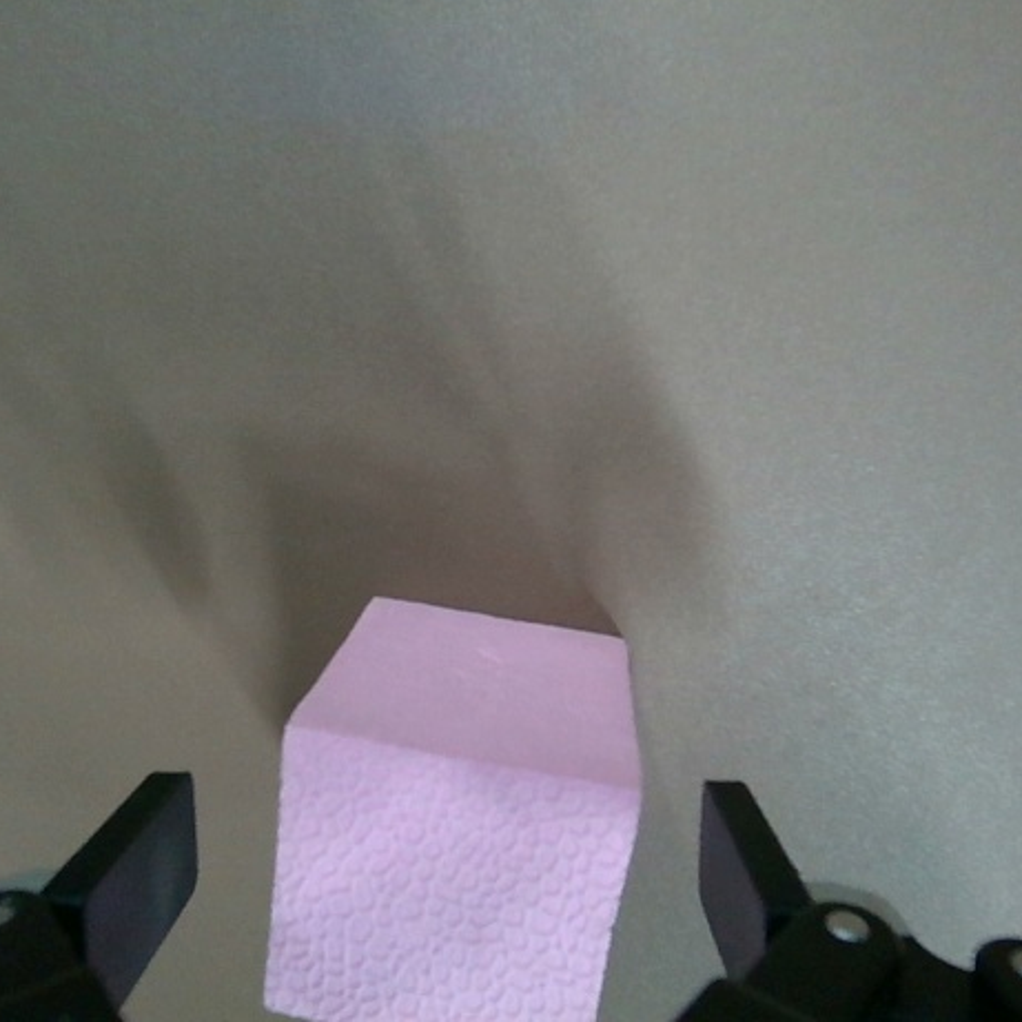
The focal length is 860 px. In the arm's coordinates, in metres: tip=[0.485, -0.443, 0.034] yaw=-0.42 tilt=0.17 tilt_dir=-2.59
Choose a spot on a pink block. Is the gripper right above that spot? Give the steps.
Pink block: at (455, 841)
Where the gripper would land: (449, 824)
Error right in the picture ≈ 0.005 m
Error up in the picture ≈ 0.011 m
Picture right, in the arm's axes = (cos(yaw), sin(yaw)) = (cos(-0.42), sin(-0.42)) = (0.913, -0.408)
Picture up, in the arm's axes = (-sin(yaw), cos(yaw)) = (0.408, 0.913)
Move = error right × picture right + error up × picture up = 0.005 × (0.913, -0.408) + 0.011 × (0.408, 0.913) = (0.009, 0.008) m
Goal = tip + move = (0.485, -0.443) + (0.009, 0.008) = (0.494, -0.435) m
Distance to move = √(0.009² + 0.008²) = 0.012 m
Lined up (within 0.02 m)? 0.012 < 0.02, so yes
